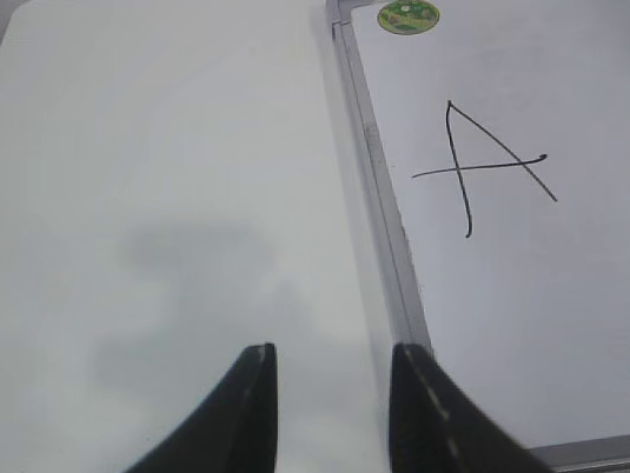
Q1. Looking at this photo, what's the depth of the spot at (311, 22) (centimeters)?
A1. About 59.8 centimeters

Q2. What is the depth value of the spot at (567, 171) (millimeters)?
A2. About 436 millimeters

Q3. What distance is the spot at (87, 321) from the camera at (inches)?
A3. About 15.6 inches

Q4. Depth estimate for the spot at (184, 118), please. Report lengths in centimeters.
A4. About 52.1 centimeters

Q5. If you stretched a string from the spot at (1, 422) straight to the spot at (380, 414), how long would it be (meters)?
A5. About 0.229 meters

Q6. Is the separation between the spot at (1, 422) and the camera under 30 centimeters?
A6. No

